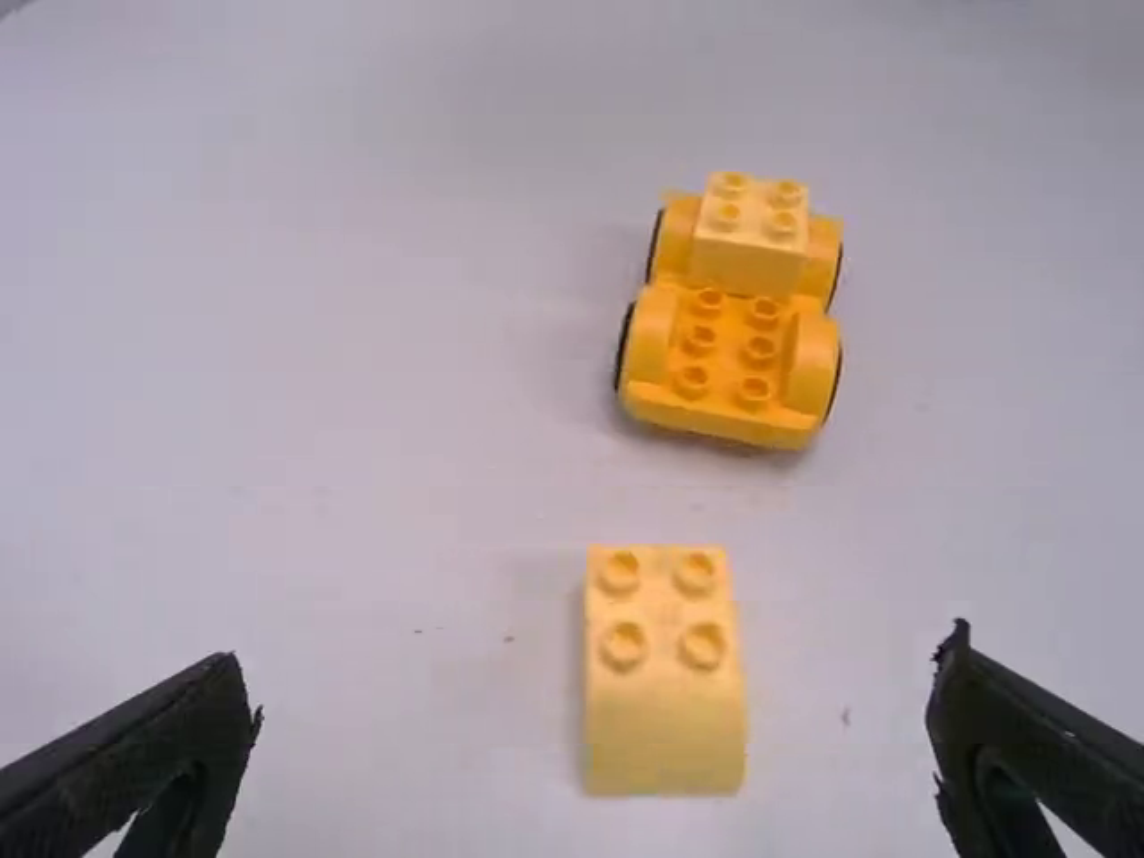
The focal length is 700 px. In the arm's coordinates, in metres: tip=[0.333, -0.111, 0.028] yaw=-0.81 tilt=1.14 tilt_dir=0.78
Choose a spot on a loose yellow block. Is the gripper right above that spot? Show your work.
Loose yellow block: at (662, 671)
Where the gripper would land: (607, 799)
Offset right in the picture: about 0.012 m
Offset up in the picture: about 0.022 m
Picture right, in the arm's axes = (cos(yaw), sin(yaw)) = (cos(-0.81), sin(-0.81)) = (0.689, -0.724)
Picture up, in the arm's axes = (-sin(yaw), cos(yaw)) = (0.724, 0.689)
Move = offset right * picture right + offset up * picture up = 0.012 * (0.689, -0.724) + 0.022 * (0.724, 0.689) = (0.024, 0.006) m
New position = tip + move = (0.333, -0.111) + (0.024, 0.006) = (0.357, -0.105) m
Length of the move = sqrt(0.024^2 + 0.006^2) = 0.025 m
Lined up (within 0.02 m)? 0.025 >= 0.02, so no
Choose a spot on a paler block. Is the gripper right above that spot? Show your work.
Paler block: at (751, 242)
Where the gripper would land: (607, 799)
Offset right in the picture: about 0.045 m
Offset up in the picture: about 0.138 m
Picture right, in the arm's axes = (cos(yaw), sin(yaw)) = (cos(-0.81), sin(-0.81)) = (0.689, -0.724)
Picture up, in the arm's axes = (-sin(yaw), cos(yaw)) = (0.724, 0.689)
Move = offset right * picture right + offset up * picture up = 0.045 * (0.689, -0.724) + 0.138 * (0.724, 0.689) = (0.131, 0.063) m
New position = tip + move = (0.333, -0.111) + (0.131, 0.063) = (0.464, -0.048) m
Length of the move = sqrt(0.131^2 + 0.063^2) = 0.145 m
Lined up (within 0.02 m)? 0.145 >= 0.02, so no
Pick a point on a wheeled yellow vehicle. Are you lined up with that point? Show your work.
Wheeled yellow vehicle: at (737, 320)
Where the gripper would land: (607, 799)
Offset right in the picture: about 0.042 m
Offset up in the picture: about 0.122 m
Picture right, in the arm's axes = (cos(yaw), sin(yaw)) = (cos(-0.81), sin(-0.81)) = (0.689, -0.724)
Picture up, in the arm's axes = (-sin(yaw), cos(yaw)) = (0.724, 0.689)
Move = offset right * picture right + offset up * picture up = 0.042 * (0.689, -0.724) + 0.122 * (0.724, 0.689) = (0.117, 0.054) m
New position = tip + move = (0.333, -0.111) + (0.117, 0.054) = (0.450, -0.057) m
Length of the move = sqrt(0.117^2 + 0.054^2) = 0.129 m
Lined up (within 0.02 m)? 0.129 >= 0.02, so no
